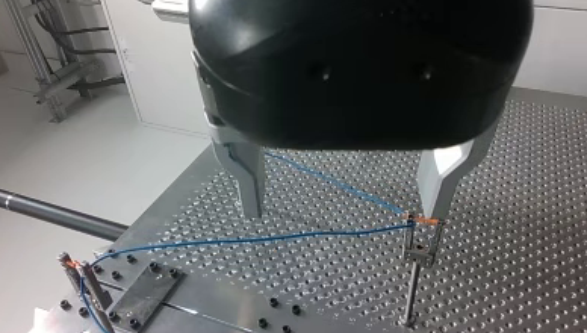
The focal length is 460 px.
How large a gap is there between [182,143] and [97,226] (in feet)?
4.704

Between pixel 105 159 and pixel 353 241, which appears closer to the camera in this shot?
pixel 353 241

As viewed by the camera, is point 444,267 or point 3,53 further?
point 3,53

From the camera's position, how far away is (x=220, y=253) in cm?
63.2

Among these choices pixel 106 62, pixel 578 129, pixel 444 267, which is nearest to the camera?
pixel 444 267

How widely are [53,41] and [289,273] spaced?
2184 millimetres

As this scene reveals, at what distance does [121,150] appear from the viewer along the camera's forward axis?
2111 mm

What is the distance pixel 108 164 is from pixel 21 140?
529 mm

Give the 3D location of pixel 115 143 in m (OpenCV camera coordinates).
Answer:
(-0.821, -0.108, 2.165)

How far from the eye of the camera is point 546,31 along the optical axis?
1.306 metres

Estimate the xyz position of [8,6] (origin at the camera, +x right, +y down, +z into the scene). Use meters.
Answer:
(-1.209, -0.677, 2.006)

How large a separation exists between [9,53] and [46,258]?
1.616 meters

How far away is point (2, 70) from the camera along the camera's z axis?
2.788m

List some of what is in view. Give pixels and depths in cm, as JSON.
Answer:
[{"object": "post", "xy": [410, 289], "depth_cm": 50.1}]

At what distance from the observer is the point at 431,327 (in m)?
0.523

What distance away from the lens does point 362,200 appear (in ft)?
2.315

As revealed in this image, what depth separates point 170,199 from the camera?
73.0 centimetres

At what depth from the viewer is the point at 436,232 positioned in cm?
44.4
